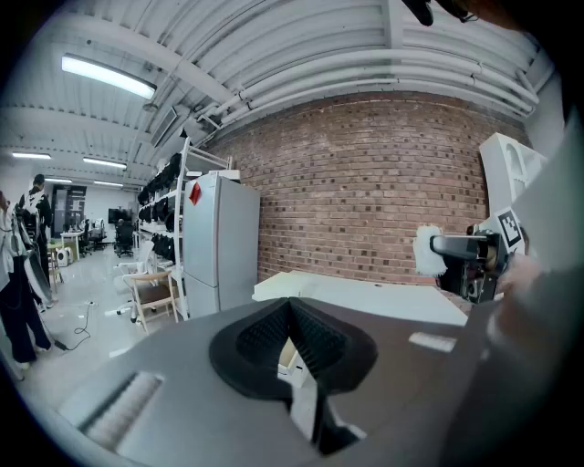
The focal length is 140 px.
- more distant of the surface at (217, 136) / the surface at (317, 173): The surface at (217, 136)
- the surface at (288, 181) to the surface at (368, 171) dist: 73 centimetres
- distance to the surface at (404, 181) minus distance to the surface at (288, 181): -43 centimetres
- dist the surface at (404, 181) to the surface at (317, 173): 75 centimetres
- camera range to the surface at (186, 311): 111 centimetres
